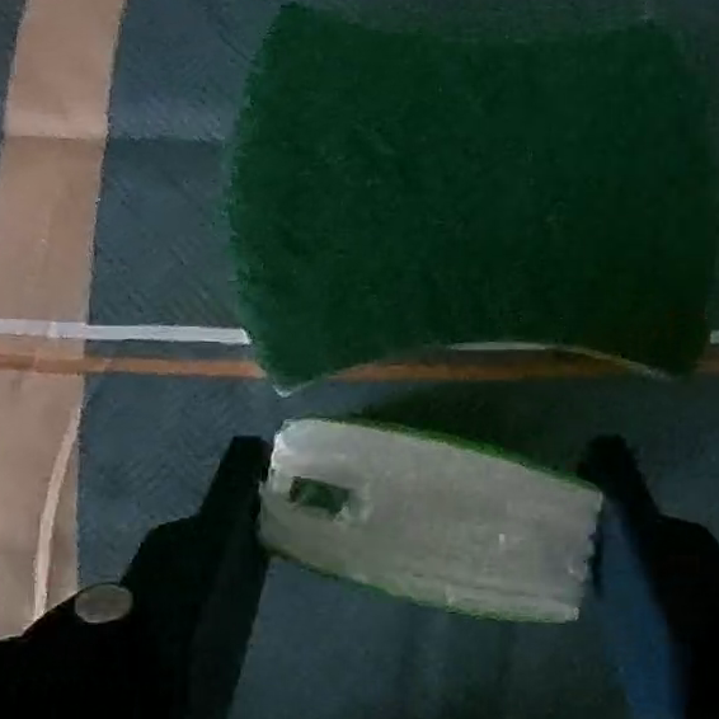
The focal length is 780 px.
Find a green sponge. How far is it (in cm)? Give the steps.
Position in the image: (426, 189)
Opposite edges: (467, 38), (478, 342)
Size in the image = √((478 - 467)² + (342 - 38)²) = 304 px
Real size ≈ 5.9 cm
Depth = focal length × real size / size in the image = 780 × 5.9 / 304 = 15.1 cm
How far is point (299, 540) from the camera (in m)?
0.10
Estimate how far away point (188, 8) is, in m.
0.17
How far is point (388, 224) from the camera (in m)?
0.14
